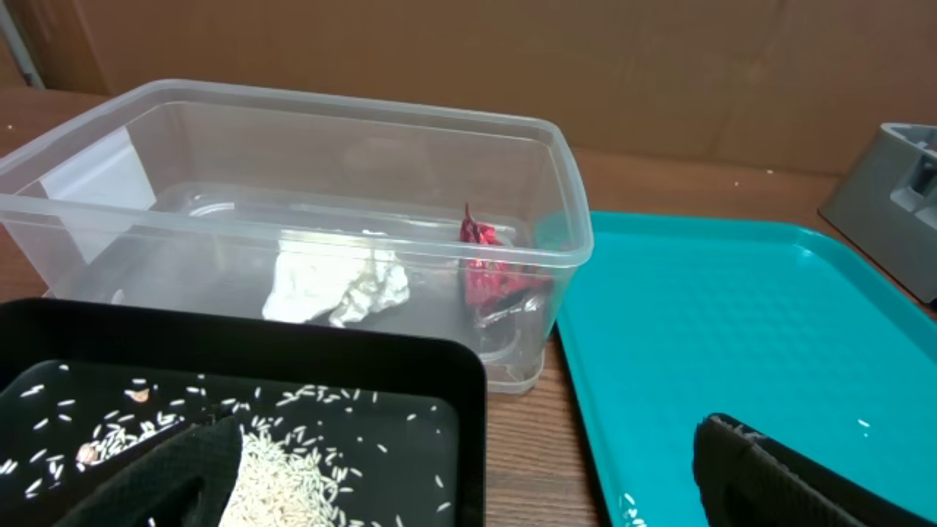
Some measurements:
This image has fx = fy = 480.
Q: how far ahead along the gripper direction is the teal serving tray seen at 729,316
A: Roughly 24.4 cm.
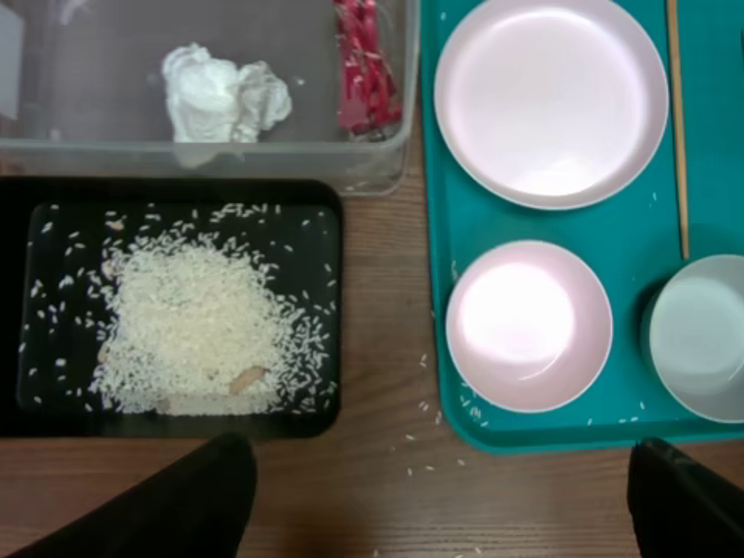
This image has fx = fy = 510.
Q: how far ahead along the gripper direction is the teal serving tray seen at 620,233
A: Roughly 31.6 cm.
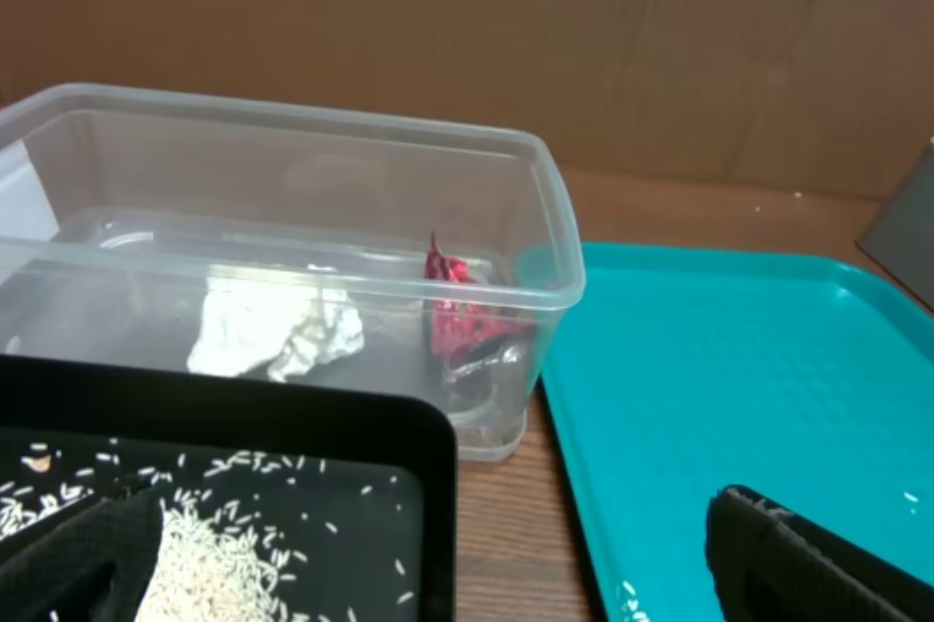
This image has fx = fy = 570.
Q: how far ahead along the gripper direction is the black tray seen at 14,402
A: Roughly 14.8 cm.
